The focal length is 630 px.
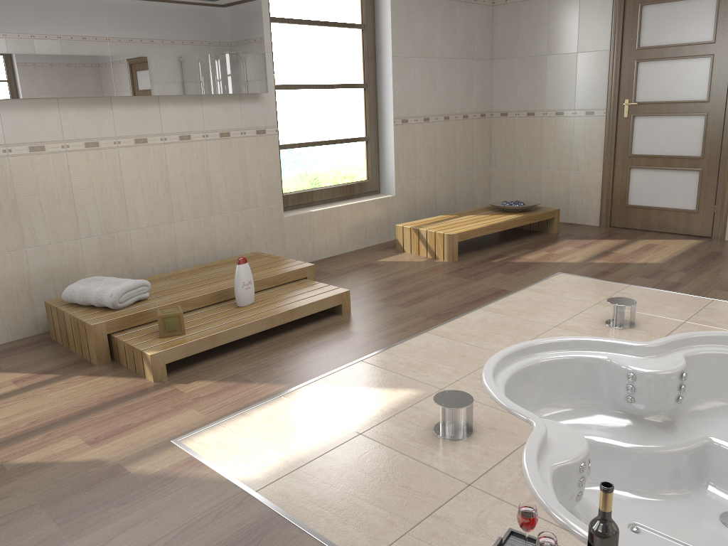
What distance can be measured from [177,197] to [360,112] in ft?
6.48

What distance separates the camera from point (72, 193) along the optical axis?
3632 millimetres

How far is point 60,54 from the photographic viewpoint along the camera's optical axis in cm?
339

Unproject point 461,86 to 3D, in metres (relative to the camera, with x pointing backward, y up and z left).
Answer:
(-6.05, 1.79, -0.93)

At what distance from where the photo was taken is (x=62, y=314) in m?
3.32

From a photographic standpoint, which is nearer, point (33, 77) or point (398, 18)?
point (33, 77)

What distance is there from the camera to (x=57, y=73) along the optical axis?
3.39m

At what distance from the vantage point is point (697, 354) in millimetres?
3149

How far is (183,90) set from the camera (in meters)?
3.93

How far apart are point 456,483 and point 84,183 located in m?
2.78

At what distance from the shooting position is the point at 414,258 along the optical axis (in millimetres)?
5010

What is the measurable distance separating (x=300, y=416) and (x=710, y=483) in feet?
6.63

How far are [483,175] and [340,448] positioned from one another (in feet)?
15.6

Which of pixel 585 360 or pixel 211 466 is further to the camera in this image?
pixel 585 360

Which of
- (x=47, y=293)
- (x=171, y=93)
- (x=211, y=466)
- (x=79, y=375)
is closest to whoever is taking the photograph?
(x=211, y=466)

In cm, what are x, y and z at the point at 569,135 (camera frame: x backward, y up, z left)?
(-595, 130, -194)

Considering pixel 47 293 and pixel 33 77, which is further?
pixel 47 293

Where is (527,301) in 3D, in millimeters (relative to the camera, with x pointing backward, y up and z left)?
(-3850, -176, -1001)

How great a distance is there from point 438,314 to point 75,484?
2.15 meters

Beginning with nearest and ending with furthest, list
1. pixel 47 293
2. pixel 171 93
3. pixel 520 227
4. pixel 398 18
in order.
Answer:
pixel 47 293
pixel 171 93
pixel 398 18
pixel 520 227

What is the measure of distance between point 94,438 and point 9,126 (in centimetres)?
188

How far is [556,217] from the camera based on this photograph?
567cm

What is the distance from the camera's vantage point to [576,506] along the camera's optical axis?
8.34 feet
